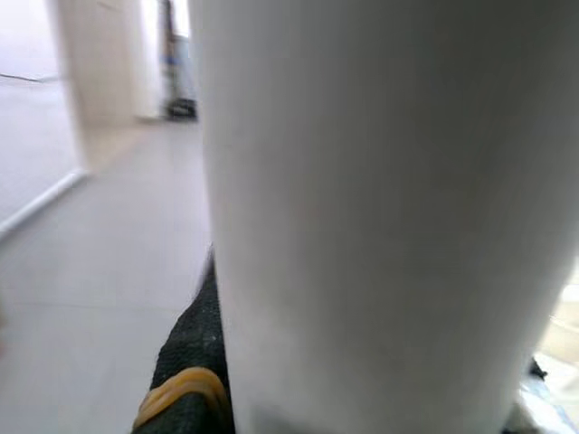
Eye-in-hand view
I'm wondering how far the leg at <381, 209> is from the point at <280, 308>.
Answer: 0.025 metres
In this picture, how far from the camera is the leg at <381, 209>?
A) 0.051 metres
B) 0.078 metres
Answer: A
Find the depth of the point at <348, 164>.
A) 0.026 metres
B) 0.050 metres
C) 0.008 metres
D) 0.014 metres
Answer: B
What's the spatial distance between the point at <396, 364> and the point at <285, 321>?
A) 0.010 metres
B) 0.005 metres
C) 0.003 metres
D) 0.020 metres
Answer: D
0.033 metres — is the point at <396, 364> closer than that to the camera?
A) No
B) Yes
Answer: A
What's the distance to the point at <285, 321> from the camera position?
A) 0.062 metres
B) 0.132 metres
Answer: A
